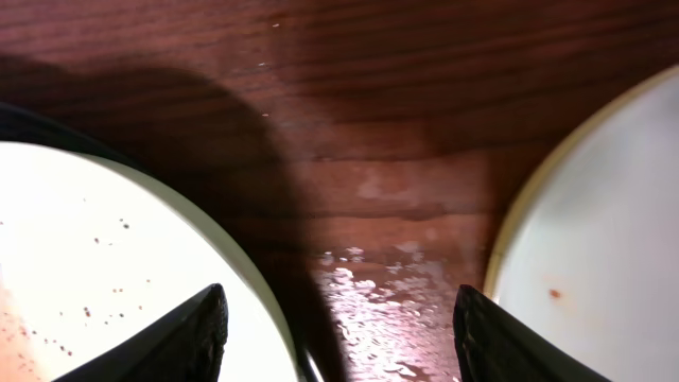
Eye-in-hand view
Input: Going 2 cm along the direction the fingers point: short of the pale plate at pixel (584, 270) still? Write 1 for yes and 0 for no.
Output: 1
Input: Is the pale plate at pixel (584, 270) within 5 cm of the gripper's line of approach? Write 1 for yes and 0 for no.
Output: 0
